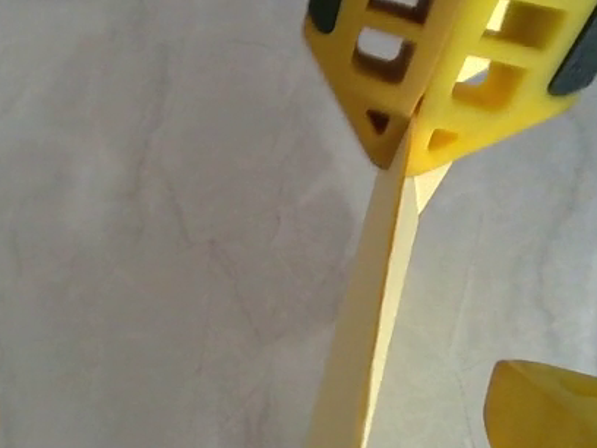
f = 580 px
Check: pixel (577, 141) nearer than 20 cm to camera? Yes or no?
no
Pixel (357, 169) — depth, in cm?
46.1 cm
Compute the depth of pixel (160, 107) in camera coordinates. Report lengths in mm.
495 mm
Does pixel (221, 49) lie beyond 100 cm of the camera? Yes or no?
no
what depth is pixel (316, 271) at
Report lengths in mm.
437 mm
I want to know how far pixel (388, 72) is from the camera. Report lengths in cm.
11.3 cm
